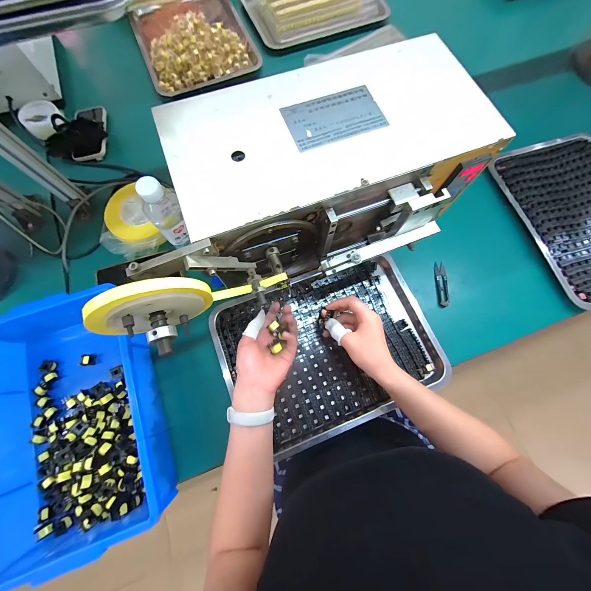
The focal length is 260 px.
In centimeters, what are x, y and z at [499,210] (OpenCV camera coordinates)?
(46.8, -19.5, 58.4)

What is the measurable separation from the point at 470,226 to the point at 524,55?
733 millimetres

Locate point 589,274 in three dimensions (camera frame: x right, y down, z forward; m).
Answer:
(0.592, -0.042, 0.515)

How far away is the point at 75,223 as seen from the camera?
0.55m

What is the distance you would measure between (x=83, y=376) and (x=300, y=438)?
1.363 ft

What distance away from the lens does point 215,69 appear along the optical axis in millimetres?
663

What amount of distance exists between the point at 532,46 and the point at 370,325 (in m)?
1.16

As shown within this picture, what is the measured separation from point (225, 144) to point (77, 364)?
48.3 cm

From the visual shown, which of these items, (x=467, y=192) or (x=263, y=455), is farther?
(x=467, y=192)

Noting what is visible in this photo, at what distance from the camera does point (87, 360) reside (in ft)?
1.54

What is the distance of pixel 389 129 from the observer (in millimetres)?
343

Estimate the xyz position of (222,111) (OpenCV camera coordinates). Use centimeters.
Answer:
(-9.8, -24.8, 34.3)

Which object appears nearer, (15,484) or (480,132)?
(480,132)

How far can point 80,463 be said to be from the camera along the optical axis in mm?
365

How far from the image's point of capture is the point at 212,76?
0.67 m

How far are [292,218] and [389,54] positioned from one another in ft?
0.98

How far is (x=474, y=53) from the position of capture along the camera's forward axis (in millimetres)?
922

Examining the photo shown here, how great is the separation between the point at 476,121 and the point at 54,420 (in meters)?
0.80

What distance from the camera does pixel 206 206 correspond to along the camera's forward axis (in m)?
0.30

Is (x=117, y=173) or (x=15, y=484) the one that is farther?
(x=117, y=173)

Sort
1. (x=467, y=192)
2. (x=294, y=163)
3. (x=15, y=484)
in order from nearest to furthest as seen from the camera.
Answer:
(x=294, y=163) < (x=15, y=484) < (x=467, y=192)

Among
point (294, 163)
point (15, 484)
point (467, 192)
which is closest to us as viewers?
point (294, 163)

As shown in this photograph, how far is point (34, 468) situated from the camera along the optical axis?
43.4 cm
